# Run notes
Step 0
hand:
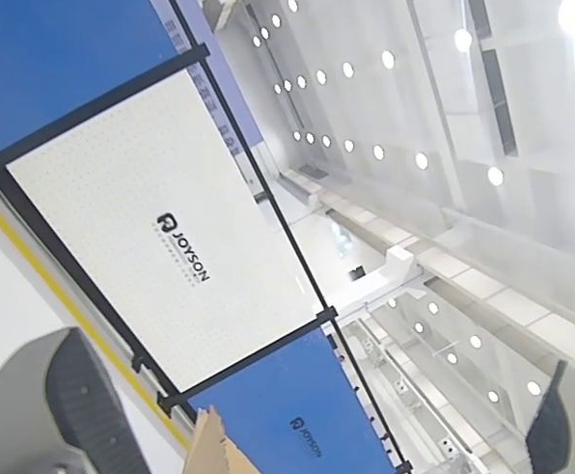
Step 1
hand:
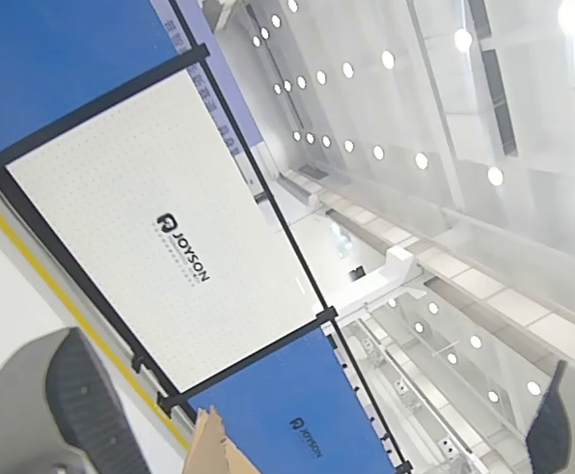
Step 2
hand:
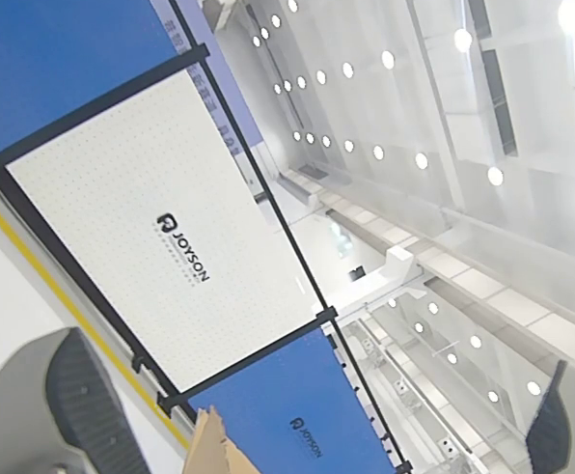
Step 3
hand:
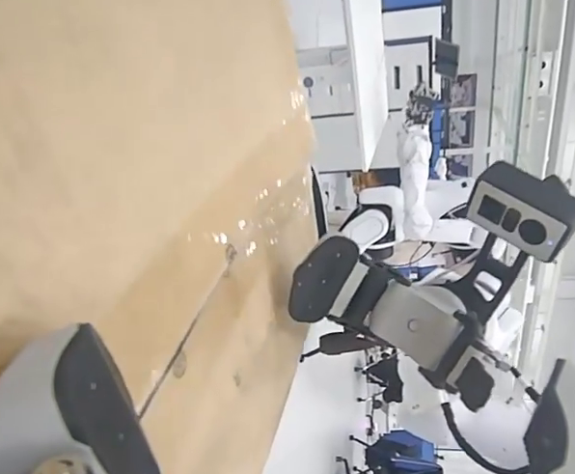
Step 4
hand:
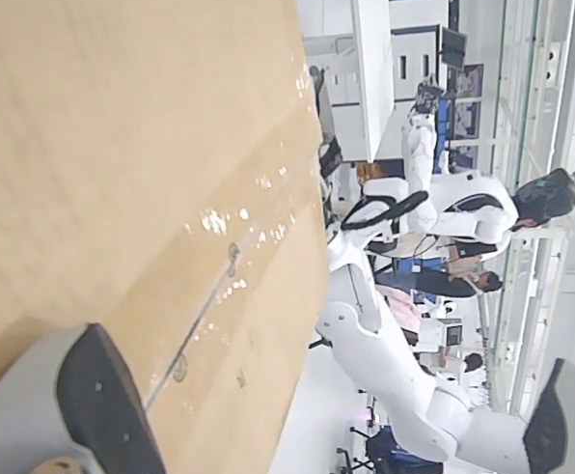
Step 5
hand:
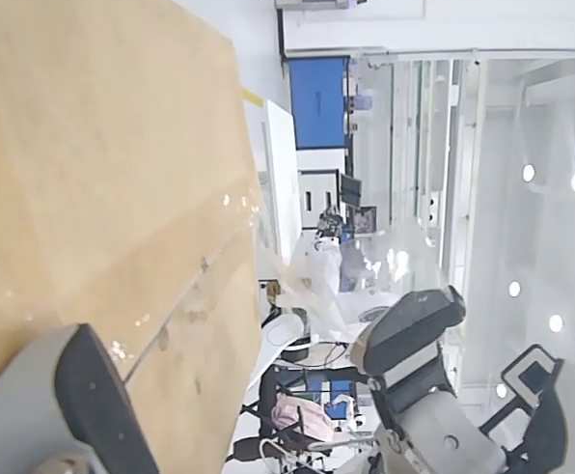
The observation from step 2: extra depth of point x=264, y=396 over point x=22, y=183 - 0.49 m
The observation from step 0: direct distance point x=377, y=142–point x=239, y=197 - 11.66 m
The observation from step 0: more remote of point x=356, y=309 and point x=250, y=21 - point x=250, y=21
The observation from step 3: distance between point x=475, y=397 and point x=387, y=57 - 2.94 m
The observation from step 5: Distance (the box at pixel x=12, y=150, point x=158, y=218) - 0.06 m
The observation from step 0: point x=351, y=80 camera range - 13.58 m
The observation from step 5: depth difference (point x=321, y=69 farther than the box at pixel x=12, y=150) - 8.15 m
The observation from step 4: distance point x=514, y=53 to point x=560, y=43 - 0.70 m
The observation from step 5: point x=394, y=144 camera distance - 9.08 m
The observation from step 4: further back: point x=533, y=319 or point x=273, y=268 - point x=533, y=319
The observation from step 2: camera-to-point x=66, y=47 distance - 2.20 m
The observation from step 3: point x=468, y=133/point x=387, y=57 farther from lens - point x=468, y=133
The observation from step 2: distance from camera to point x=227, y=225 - 2.52 m
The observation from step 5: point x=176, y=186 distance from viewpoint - 0.19 m
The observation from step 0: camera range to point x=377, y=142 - 13.64 m
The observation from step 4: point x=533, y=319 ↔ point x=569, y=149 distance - 2.90 m
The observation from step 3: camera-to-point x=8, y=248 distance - 0.11 m
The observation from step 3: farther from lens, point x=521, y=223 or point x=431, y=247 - point x=431, y=247
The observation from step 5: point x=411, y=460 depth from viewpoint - 0.23 m
